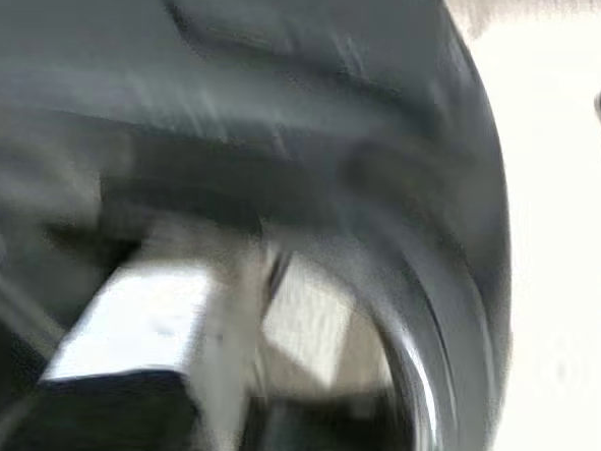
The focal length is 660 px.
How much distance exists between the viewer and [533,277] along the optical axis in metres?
0.291

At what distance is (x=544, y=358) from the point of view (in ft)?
0.886

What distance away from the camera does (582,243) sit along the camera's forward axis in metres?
0.296

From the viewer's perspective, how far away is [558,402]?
26.0 cm

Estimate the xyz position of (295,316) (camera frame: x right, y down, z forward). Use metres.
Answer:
(-0.001, 0.040, 0.298)

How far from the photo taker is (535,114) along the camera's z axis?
341 mm

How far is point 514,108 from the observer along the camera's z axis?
346 millimetres

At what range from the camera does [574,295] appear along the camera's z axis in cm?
28.3

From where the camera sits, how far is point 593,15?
0.365 m

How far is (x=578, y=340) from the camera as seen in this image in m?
0.272
